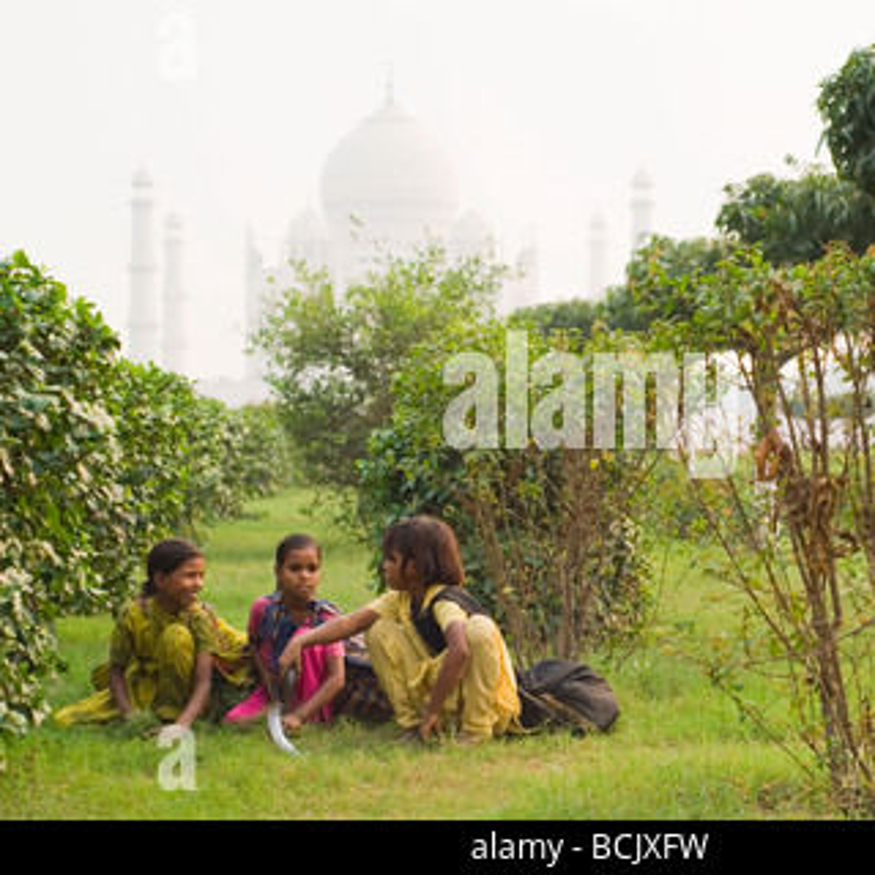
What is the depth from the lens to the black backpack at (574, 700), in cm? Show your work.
Opposite edges: (519, 698), (617, 698)
Real span across the view ~ 35.7 cm
Span in the image = 617 - 519 = 98 px
Focal length ~ 1590 px
Distance = focal length * real span / span in the image = 1590 * 35.7 / 98 = 579.2 cm
